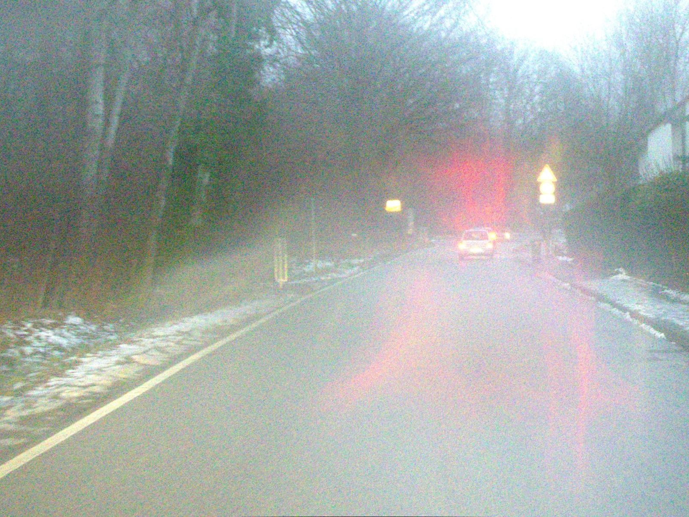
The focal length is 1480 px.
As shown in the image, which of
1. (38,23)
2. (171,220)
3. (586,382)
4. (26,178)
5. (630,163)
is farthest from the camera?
(630,163)

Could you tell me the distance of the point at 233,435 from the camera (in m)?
10.9

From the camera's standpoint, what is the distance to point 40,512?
26.2ft

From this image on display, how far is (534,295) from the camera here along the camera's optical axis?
65.5 metres

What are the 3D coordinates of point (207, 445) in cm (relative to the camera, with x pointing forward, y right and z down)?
(1043, -97, 131)

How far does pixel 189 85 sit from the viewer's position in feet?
106

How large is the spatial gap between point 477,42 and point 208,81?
237 inches

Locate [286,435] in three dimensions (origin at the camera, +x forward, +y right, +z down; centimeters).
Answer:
(1099, -43, 131)

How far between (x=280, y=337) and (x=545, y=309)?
4622 centimetres

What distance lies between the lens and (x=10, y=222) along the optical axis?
24.9 m

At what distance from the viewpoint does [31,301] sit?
79.1ft

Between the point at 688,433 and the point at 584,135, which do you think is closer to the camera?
the point at 688,433

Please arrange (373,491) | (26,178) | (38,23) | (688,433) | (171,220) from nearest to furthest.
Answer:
(373,491) < (688,433) < (38,23) < (26,178) < (171,220)

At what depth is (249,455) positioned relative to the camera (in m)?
9.77

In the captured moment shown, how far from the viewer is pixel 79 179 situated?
26.8 meters

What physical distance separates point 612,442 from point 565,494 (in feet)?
7.11

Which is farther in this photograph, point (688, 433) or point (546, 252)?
point (546, 252)

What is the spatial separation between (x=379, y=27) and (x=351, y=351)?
2208 centimetres

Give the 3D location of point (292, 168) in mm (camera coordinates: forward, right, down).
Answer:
(57232, -2014, -3482)

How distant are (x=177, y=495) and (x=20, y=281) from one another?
15421 millimetres

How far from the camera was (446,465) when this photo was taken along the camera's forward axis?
9548 millimetres

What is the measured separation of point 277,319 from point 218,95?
9.26m

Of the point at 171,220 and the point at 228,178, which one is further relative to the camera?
the point at 228,178
